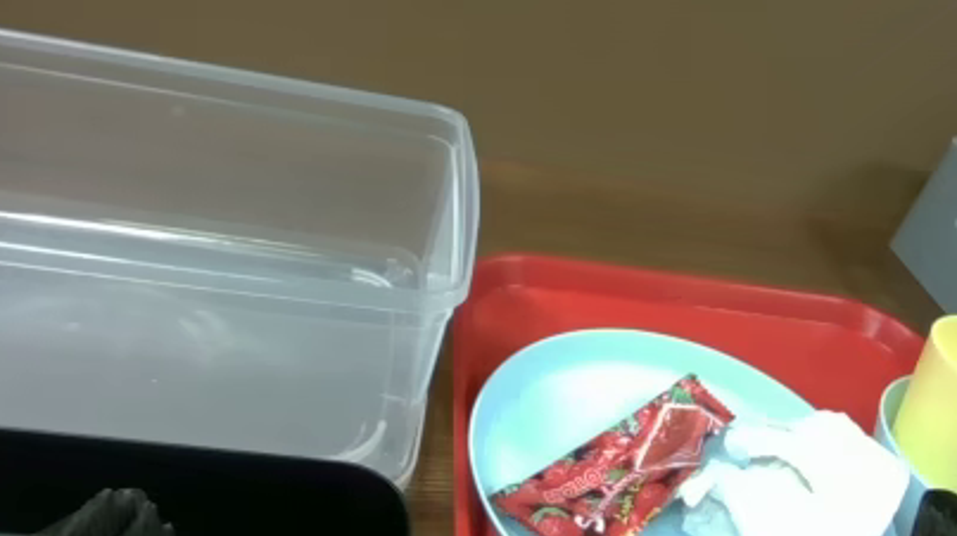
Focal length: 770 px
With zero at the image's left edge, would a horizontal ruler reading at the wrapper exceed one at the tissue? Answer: no
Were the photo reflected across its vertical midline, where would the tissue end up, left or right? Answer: left
